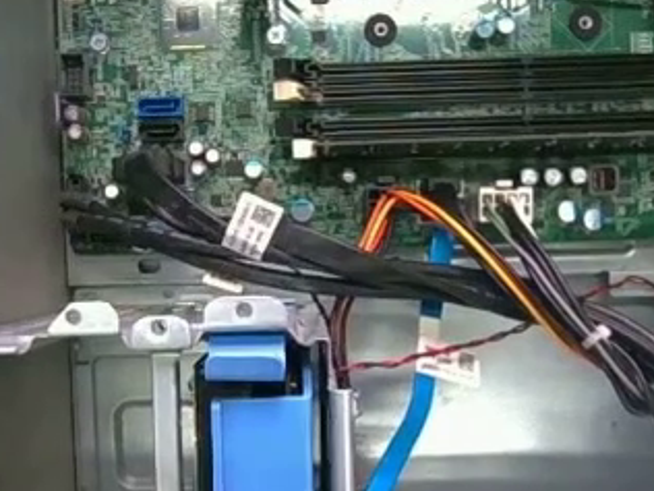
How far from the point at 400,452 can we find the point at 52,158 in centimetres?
15.9

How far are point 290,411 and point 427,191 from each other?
0.482 feet

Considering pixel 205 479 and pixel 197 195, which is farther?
pixel 197 195

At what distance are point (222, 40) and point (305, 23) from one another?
31 millimetres

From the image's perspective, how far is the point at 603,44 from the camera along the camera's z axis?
316mm

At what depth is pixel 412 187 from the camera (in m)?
0.308

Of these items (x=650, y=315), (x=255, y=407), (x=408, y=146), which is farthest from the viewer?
(x=650, y=315)

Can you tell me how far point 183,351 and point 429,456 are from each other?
0.180 metres

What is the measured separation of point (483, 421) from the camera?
13.08 inches

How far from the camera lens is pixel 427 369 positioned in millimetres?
264

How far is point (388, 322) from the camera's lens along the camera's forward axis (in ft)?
1.066

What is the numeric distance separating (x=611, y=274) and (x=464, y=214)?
0.066 meters

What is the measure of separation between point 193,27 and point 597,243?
0.171m

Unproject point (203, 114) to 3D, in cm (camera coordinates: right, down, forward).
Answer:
(-4.6, -4.8, 30.8)

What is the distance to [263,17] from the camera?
0.312 meters

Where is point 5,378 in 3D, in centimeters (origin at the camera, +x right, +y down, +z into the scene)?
(-9.7, 4.0, 23.8)

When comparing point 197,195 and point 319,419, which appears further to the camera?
point 197,195

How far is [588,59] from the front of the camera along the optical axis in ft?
1.021

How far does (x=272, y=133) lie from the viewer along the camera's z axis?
311 mm

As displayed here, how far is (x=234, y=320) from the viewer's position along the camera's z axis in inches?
6.65

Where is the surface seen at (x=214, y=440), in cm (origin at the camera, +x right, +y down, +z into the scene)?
(-2.4, 4.1, 16.8)

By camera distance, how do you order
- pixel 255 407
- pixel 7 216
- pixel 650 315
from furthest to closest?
1. pixel 650 315
2. pixel 7 216
3. pixel 255 407
